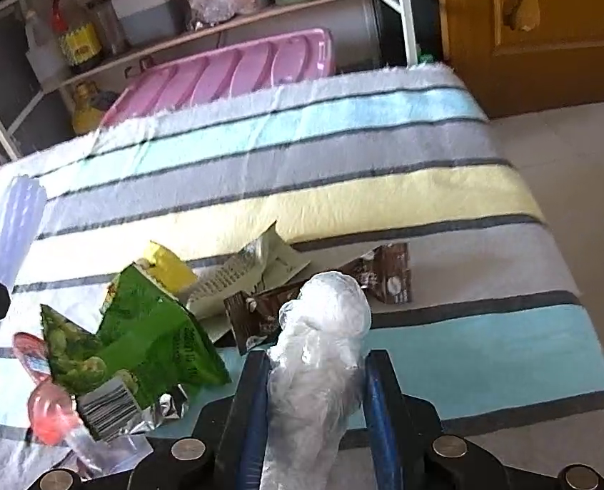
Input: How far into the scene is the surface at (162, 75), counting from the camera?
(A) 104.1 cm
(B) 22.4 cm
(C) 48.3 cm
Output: A
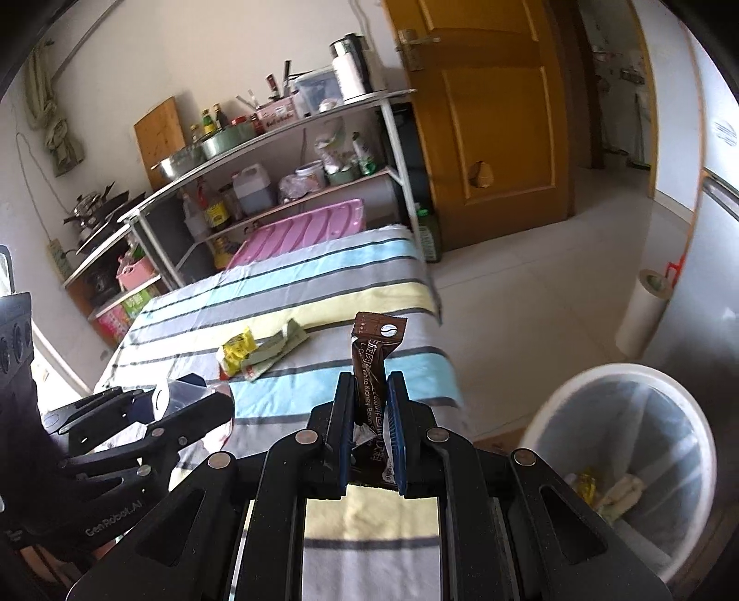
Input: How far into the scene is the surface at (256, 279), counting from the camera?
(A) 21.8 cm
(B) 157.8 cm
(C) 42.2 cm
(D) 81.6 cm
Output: C
